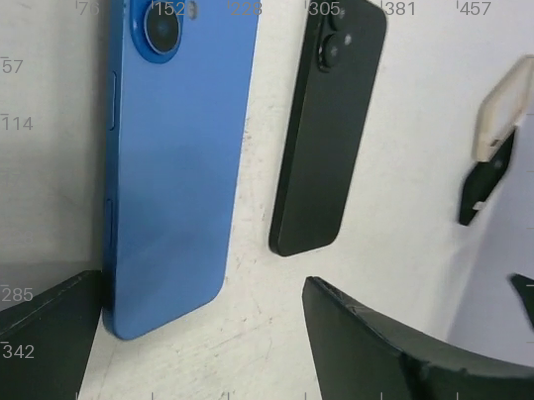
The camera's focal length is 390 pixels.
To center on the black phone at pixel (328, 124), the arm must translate right.
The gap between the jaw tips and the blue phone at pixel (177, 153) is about five centimetres.
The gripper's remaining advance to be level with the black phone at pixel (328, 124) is eleven centimetres.
